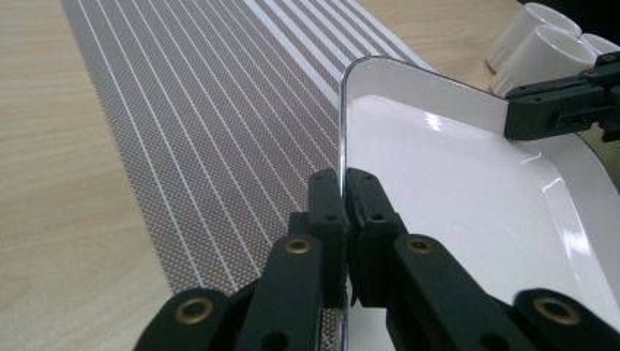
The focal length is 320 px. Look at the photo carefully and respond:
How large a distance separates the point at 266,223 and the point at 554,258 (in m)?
0.154

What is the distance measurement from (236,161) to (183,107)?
2.17 inches

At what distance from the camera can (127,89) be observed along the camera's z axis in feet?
0.672

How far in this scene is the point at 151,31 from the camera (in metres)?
0.248

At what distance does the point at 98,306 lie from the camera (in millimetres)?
131

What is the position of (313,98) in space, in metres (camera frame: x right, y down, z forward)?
(0.002, -0.061, 0.251)

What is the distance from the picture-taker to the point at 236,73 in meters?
0.244

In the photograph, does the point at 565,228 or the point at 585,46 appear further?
the point at 585,46

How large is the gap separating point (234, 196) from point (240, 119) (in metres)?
0.063

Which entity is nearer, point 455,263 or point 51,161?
point 455,263

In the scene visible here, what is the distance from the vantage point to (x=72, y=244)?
142 mm

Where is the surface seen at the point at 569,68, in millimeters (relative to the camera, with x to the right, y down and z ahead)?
(229, -95, 278)

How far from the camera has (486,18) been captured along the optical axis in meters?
0.493

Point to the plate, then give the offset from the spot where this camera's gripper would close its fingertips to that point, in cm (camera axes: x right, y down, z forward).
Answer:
(454, 190), offset (6.6, 0.1, 5.3)

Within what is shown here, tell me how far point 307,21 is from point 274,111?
5.97 inches

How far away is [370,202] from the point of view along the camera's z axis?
83 mm

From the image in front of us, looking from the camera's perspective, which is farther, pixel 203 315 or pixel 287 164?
pixel 287 164

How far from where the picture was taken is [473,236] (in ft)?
0.514
